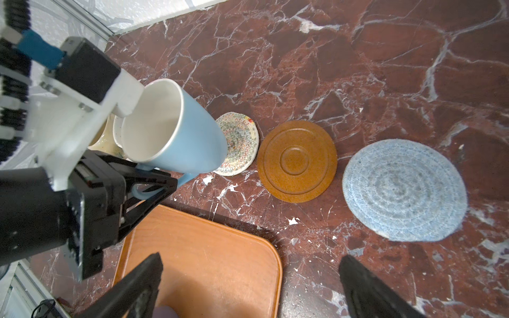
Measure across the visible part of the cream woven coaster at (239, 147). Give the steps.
Actual size ≈ 10.0 cm
Edges: (235, 174), (238, 113)
Apparent size = √((238 - 235)² + (174 - 113)²) = 61 px
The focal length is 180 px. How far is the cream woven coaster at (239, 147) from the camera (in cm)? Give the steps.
Depth = focal length · actual size / apparent size = 180 · 10.0 / 61 = 29.5 cm
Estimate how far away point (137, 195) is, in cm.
18.7
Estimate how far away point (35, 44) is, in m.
0.102
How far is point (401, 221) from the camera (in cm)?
19.2
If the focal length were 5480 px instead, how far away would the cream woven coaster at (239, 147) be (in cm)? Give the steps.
Depth = focal length · actual size / apparent size = 5480 · 10.0 / 61 = 898.4 cm
